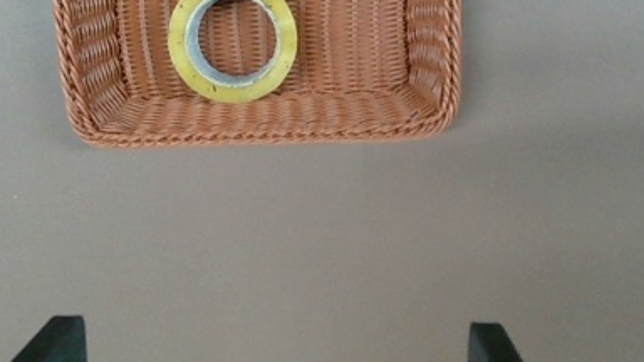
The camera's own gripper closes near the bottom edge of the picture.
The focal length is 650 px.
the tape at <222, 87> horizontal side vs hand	left
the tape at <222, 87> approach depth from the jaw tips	412 millimetres
